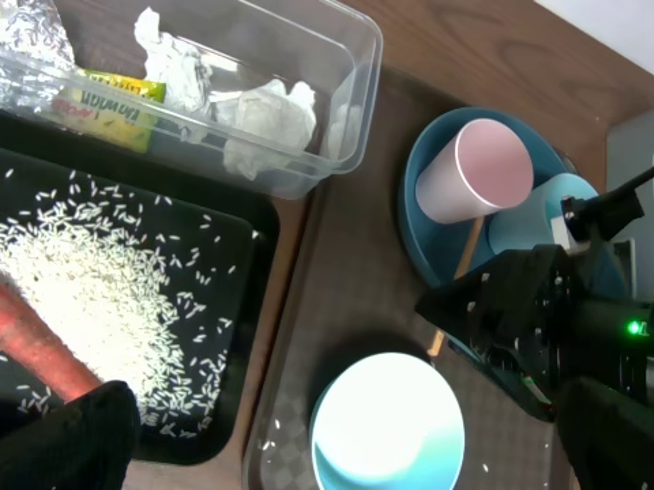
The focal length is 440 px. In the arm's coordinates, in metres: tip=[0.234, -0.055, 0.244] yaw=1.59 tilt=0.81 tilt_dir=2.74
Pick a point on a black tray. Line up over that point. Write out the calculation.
Black tray: pixel (211, 347)
Where the gripper would land: (205, 375)
Gap right in the picture ≈ 0.003 m
Gap up in the picture ≈ 0.020 m
Picture right, in the arm's axes = (cos(yaw), sin(yaw)) = (cos(1.59), sin(1.59)) = (-0.019, 1.000)
Picture up, in the arm's axes = (-sin(yaw), cos(yaw)) = (-1.000, -0.019)
Move = gap right · picture right + gap up · picture up = 0.003 · (-0.019, 1.000) + 0.020 · (-1.000, -0.019) = (-0.020, 0.003) m
New position = tip + move = (0.234, -0.055) + (-0.020, 0.003) = (0.214, -0.052) m
Distance to move = √((-0.020)² + 0.003²) = 0.02022 m
Already lined up (within 0.02 m)? 0.02022 ≥ 0.02, so no
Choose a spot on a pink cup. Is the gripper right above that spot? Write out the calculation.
Pink cup: pixel (484, 172)
Where the gripper would land: (205, 375)
Gap right in the picture ≈ 0.190 m
Gap up in the picture ≈ 0.157 m
Picture right, in the arm's axes = (cos(yaw), sin(yaw)) = (cos(1.59), sin(1.59)) = (-0.019, 1.000)
Picture up, in the arm's axes = (-sin(yaw), cos(yaw)) = (-1.000, -0.019)
Move = gap right · picture right + gap up · picture up = 0.190 · (-0.019, 1.000) + 0.157 · (-1.000, -0.019) = (-0.161, 0.187) m
New position = tip + move = (0.234, -0.055) + (-0.161, 0.187) = (0.073, 0.132) m
Distance to move = √((-0.161)² + 0.187²) = 0.247 m
Lined up (within 0.02 m)? 0.247 ≥ 0.02, so no
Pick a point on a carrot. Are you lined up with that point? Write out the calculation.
Carrot: pixel (22, 334)
Where the gripper would land: (205, 375)
Gap right in the picture ≈ -0.112 m
Gap up in the picture ≈ 0.024 m
Picture right, in the arm's axes = (cos(yaw), sin(yaw)) = (cos(1.59), sin(1.59)) = (-0.019, 1.000)
Picture up, in the arm's axes = (-sin(yaw), cos(yaw)) = (-1.000, -0.019)
Move = gap right · picture right + gap up · picture up = -0.112 · (-0.019, 1.000) + 0.024 · (-1.000, -0.019) = (-0.022, -0.112) m
New position = tip + move = (0.234, -0.055) + (-0.022, -0.112) = (0.212, -0.167) m
Distance to move = √((-0.022)² + (-0.112)²) = 0.114 m
Lined up (within 0.02 m)? 0.114 ≥ 0.02, so no
